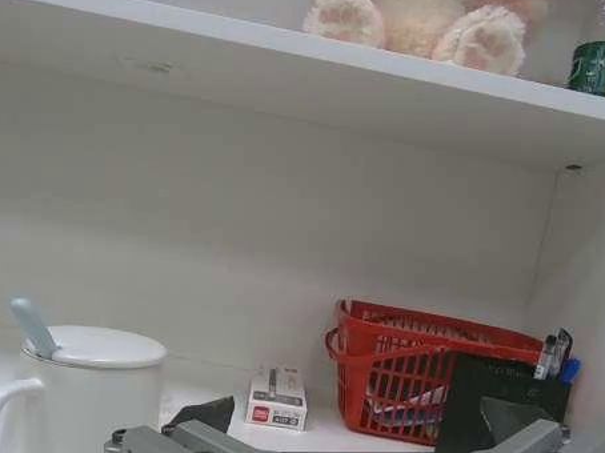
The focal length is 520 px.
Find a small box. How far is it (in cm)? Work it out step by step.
Position in the image: (276, 397)
Edge pixels: (250, 392), (305, 400)
Size in pixels = √((305 − 250)² + (400 − 392)²) = 56 px
Physical size ≈ 5.6 cm
Depth = focal length × physical size / size in pixels = 520 × 5.6 / 56 = 52.0 cm
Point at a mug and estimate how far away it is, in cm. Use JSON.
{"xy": [63, 404], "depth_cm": 29.2}
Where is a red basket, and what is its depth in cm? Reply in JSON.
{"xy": [395, 353], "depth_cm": 49.6}
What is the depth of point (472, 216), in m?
0.67
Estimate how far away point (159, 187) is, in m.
0.66
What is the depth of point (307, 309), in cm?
67.5
